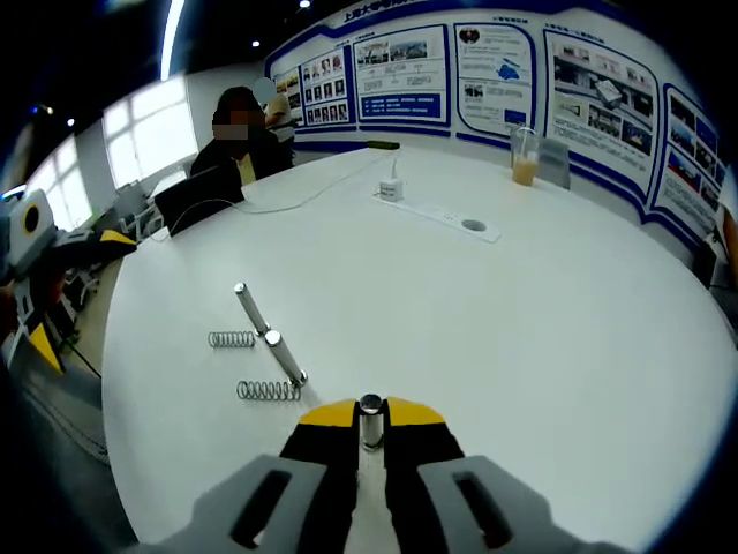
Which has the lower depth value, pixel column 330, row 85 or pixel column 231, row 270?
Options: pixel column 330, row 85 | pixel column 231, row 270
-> pixel column 231, row 270
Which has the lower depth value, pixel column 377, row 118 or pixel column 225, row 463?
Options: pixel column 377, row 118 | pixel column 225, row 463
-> pixel column 225, row 463
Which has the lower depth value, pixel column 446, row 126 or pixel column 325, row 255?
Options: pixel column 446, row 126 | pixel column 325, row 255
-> pixel column 325, row 255
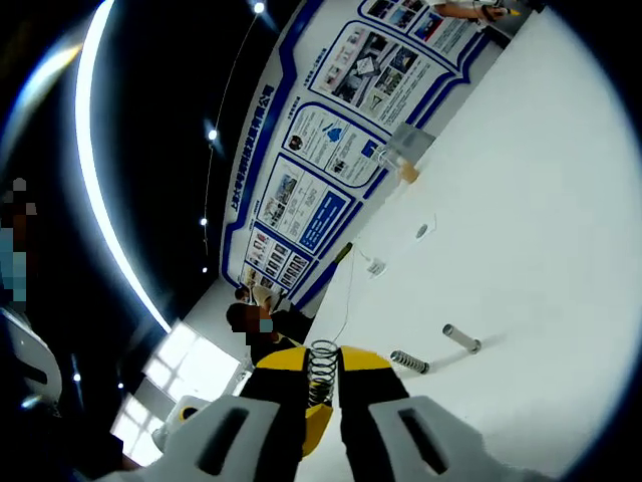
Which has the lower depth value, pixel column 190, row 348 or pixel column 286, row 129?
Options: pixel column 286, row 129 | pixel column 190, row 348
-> pixel column 286, row 129
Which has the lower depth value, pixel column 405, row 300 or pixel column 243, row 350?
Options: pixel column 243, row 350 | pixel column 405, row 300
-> pixel column 405, row 300
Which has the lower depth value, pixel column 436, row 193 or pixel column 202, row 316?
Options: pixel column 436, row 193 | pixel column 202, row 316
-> pixel column 436, row 193
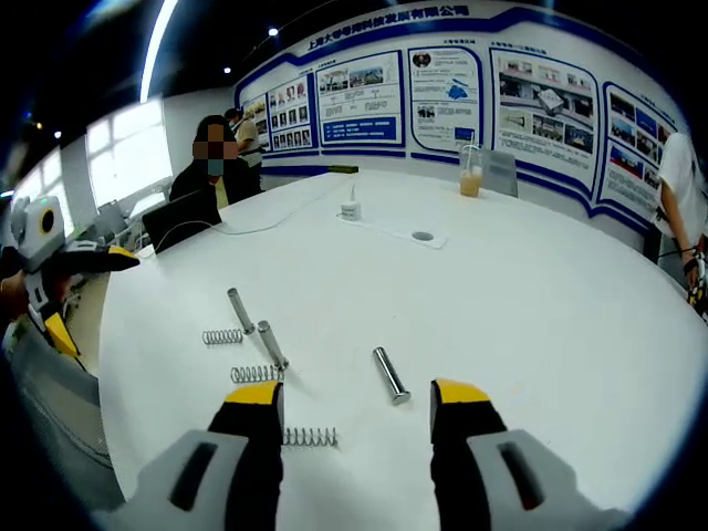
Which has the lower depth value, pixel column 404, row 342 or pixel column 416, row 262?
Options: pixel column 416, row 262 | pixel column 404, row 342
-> pixel column 404, row 342
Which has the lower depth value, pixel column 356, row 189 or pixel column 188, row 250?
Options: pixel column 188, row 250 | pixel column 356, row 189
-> pixel column 188, row 250
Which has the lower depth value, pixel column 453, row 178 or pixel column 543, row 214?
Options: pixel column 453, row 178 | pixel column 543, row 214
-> pixel column 543, row 214
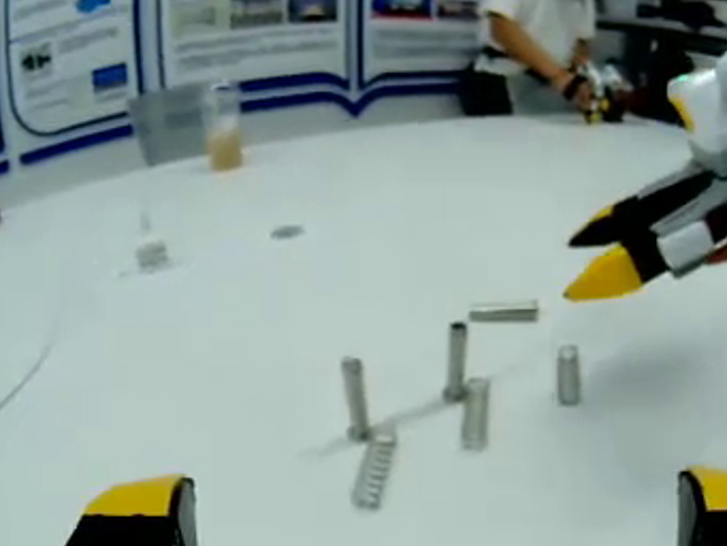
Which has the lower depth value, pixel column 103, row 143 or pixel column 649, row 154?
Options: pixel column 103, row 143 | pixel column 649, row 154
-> pixel column 649, row 154
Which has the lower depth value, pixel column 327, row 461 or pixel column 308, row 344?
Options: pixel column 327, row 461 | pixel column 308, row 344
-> pixel column 327, row 461
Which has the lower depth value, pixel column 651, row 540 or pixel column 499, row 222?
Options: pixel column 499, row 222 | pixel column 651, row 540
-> pixel column 651, row 540
